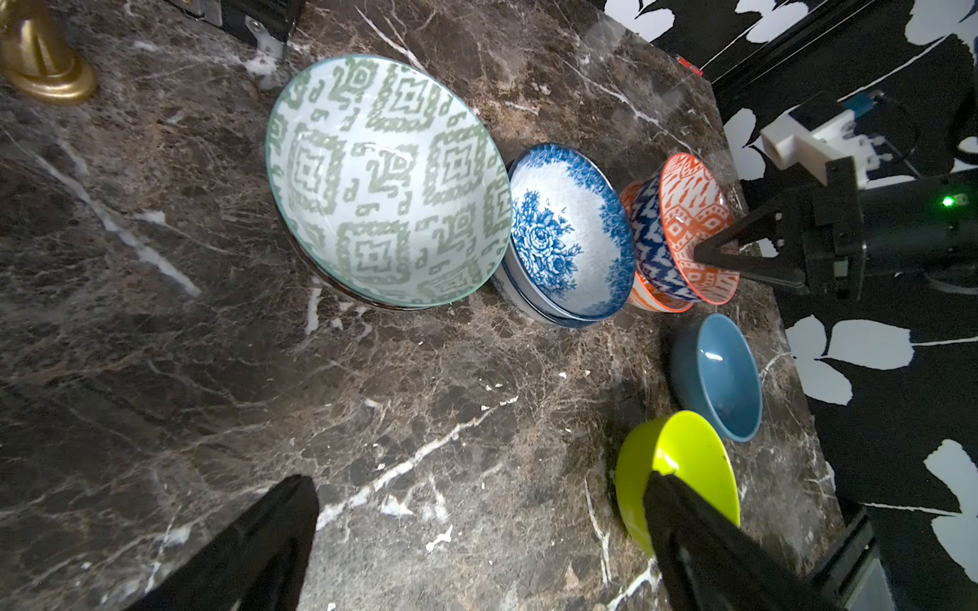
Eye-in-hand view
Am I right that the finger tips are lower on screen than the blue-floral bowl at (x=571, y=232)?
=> yes
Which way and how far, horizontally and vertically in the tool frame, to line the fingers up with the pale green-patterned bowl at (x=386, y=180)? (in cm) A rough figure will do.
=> left: 6 cm, up: 5 cm
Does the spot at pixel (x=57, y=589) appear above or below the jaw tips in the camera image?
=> below
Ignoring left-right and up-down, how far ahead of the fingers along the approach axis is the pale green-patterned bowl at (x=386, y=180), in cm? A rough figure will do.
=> 15 cm
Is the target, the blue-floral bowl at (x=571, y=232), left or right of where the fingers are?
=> right
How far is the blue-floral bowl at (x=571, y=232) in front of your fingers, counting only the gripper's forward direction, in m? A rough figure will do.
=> 0.21 m
